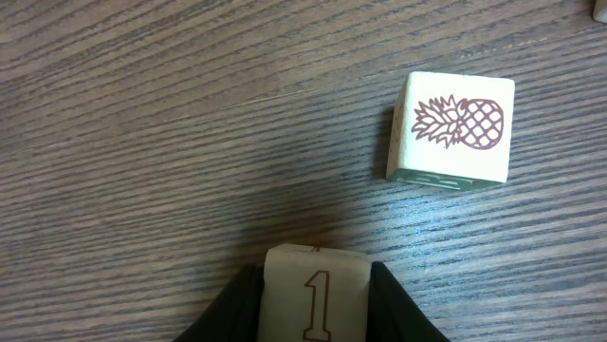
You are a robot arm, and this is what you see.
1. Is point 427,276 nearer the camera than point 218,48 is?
Yep.
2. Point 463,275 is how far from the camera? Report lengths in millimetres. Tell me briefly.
Point 463,275 lies at roughly 109 mm from the camera.
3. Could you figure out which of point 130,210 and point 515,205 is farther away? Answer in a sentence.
When point 130,210 and point 515,205 are compared by camera distance, the farther is point 130,210.
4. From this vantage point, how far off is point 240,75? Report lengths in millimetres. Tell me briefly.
The camera's distance to point 240,75 comes out to 135 mm.
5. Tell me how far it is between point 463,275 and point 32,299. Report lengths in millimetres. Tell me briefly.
The estimated distance from point 32,299 to point 463,275 is 179 mm.
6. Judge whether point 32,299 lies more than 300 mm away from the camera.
Nope.
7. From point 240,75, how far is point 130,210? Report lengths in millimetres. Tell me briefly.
The estimated distance from point 130,210 to point 240,75 is 76 mm.
